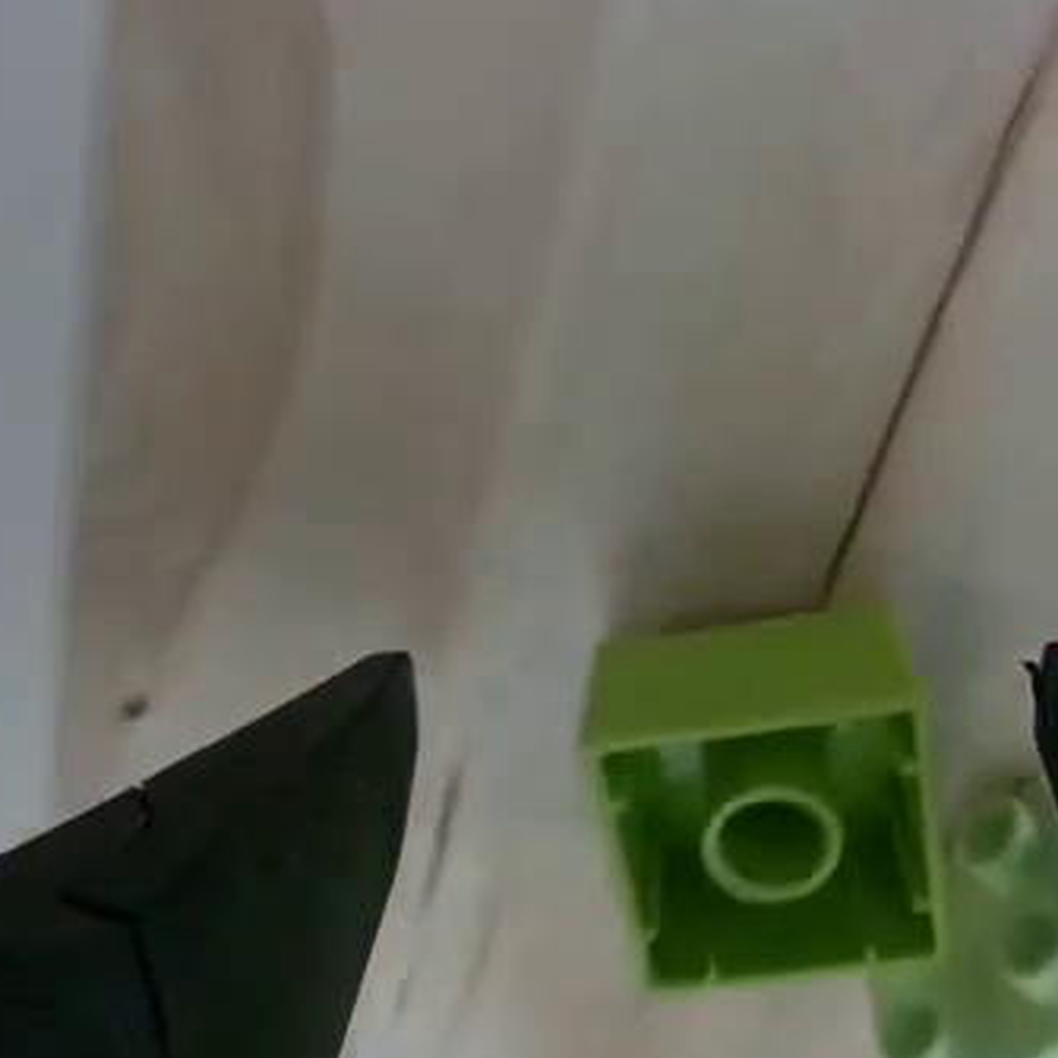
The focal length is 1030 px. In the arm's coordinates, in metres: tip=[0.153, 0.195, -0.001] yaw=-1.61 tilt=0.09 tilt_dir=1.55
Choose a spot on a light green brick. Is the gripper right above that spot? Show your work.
Light green brick: pixel (762, 797)
Going straight down, the gripper lands at: (754, 708)
Error right in the image ≈ 0.000 m
Error up in the image ≈ -0.002 m
Image right, in the arm's axes = (cos(yaw), sin(yaw)) = (cos(-1.61), sin(-1.61)) = (-0.039, -0.999)
Image up, in the arm's axes = (-sin(yaw), cos(yaw)) = (0.999, -0.039)
Move = error right * image right + error up * image up = 0.000 * (-0.039, -0.999) + (-0.002) * (0.999, -0.039) = (-0.002, 0.000) m
New position = tip + move = (0.153, 0.195) + (-0.002, 0.000) = (0.151, 0.195) m
Distance to move = sqrt((-0.002)^2 + 0.000^2) = 0.002 m
Lined up (within 0.02 m)? 0.002 < 0.02, so yes
